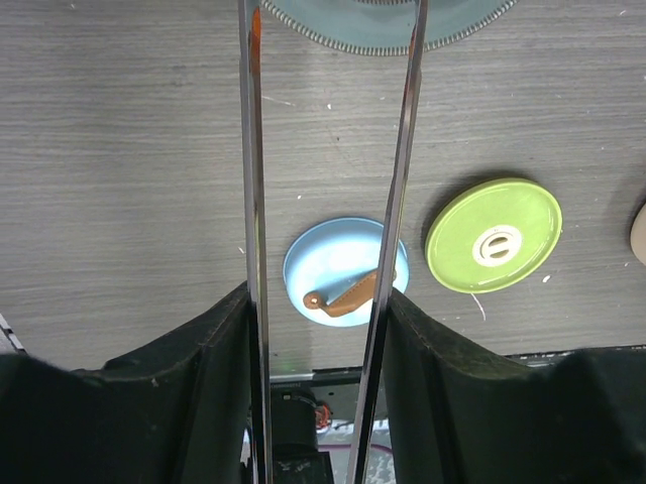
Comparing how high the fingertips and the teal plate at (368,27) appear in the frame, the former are lower.
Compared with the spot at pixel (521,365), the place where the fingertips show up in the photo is higher.
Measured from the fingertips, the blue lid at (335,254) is 16.7 cm away.
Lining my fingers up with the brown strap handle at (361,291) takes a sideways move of 3.3 cm right.
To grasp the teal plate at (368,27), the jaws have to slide right.
